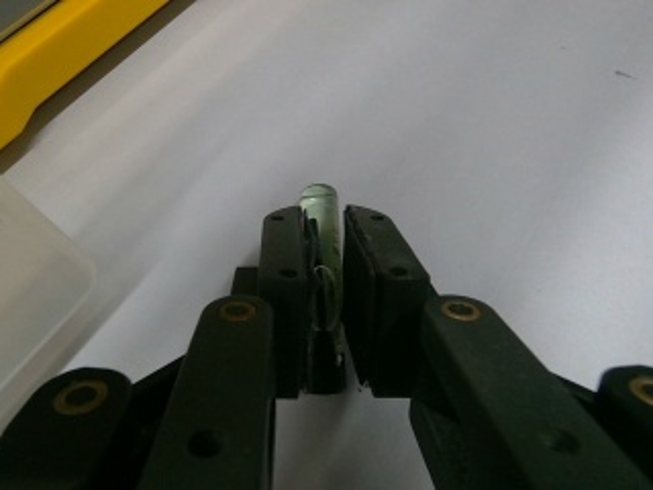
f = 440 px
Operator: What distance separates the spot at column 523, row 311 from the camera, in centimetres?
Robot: 11 centimetres
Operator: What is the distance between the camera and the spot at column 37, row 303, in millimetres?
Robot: 109 millimetres
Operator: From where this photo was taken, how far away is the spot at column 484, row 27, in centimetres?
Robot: 15 centimetres
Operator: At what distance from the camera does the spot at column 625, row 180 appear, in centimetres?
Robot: 12 centimetres
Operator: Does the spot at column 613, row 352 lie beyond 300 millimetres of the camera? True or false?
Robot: False
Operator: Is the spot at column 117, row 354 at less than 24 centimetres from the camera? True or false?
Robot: True
